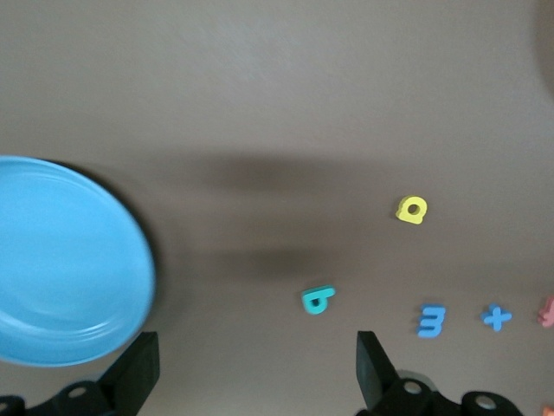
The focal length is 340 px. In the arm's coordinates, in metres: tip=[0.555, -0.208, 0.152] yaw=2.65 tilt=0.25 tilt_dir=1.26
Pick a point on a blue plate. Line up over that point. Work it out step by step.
Blue plate: pixel (78, 283)
Going straight down, the gripper lands at: (260, 224)
Error right in the image ≈ -0.172 m
Error up in the image ≈ -0.051 m
Image right, in the arm's axes = (cos(yaw), sin(yaw)) = (cos(2.65), sin(2.65)) = (-0.882, 0.472)
Image up, in the arm's axes = (-sin(yaw), cos(yaw)) = (-0.472, -0.882)
Move = error right × image right + error up × image up = -0.172 × (-0.882, 0.472) + (-0.051) × (-0.472, -0.882) = (0.176, -0.036) m
New position = tip + move = (0.555, -0.208) + (0.176, -0.036) = (0.731, -0.244) m
Length of the move = √(0.176² + (-0.036)²) = 0.180 m
Lined up already (within 0.02 m)? 0.180 ≥ 0.02, so no
